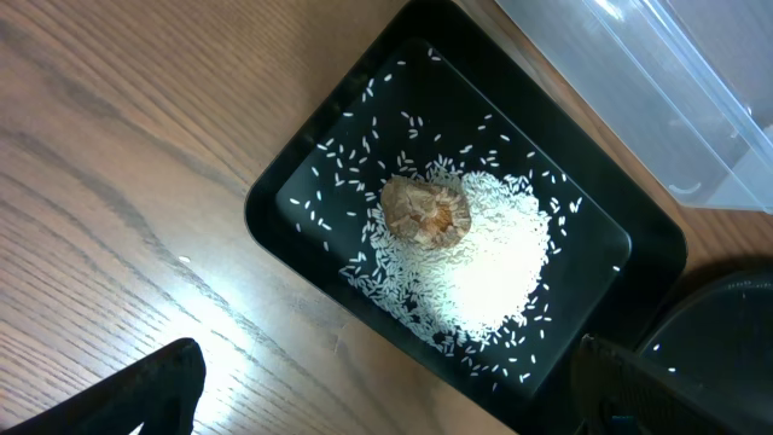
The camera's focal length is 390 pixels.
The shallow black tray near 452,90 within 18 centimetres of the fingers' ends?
No.
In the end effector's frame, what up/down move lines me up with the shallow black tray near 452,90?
3.1 centimetres up.
